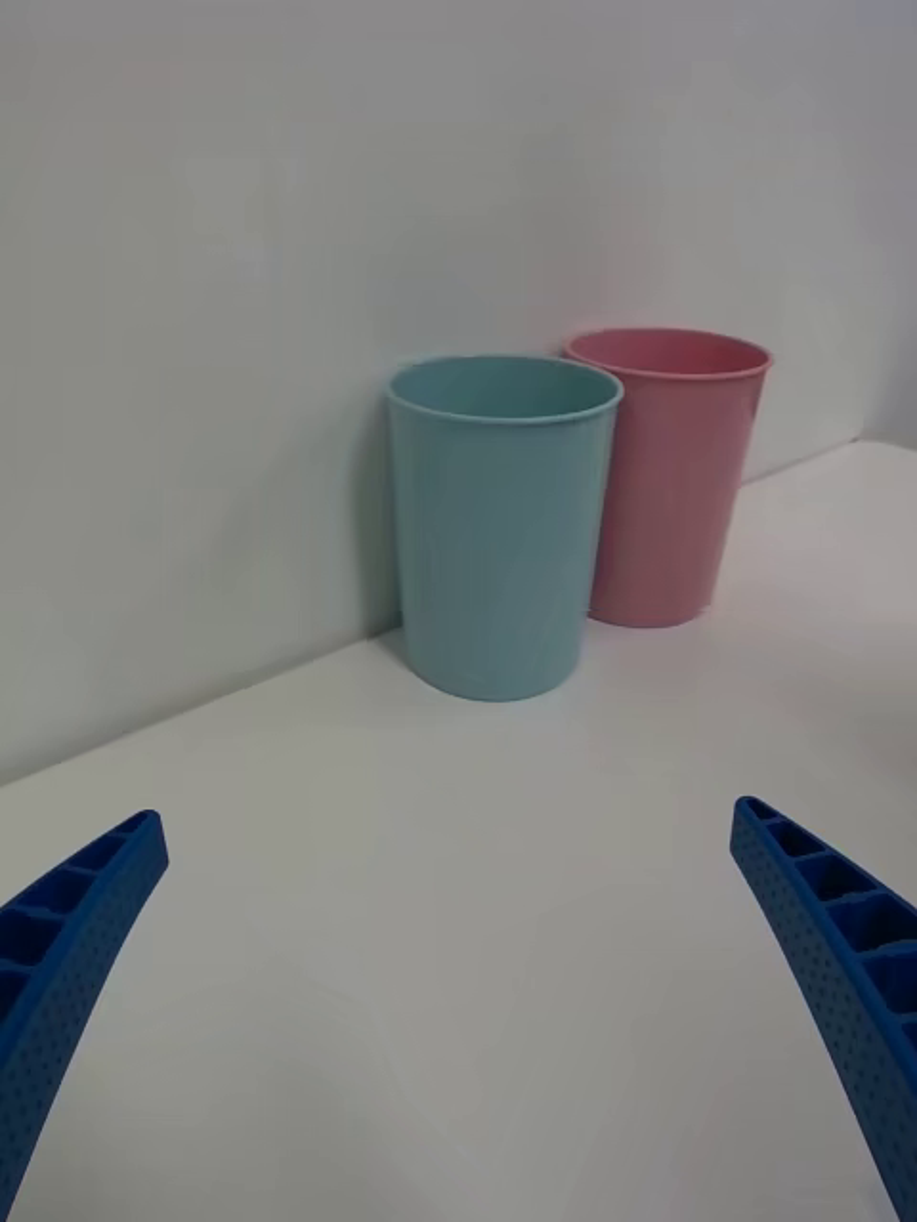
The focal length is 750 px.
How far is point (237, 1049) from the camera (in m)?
0.352
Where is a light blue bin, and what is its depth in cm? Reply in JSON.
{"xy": [503, 524], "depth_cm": 49.6}
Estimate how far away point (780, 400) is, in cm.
88.7
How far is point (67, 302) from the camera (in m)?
0.416
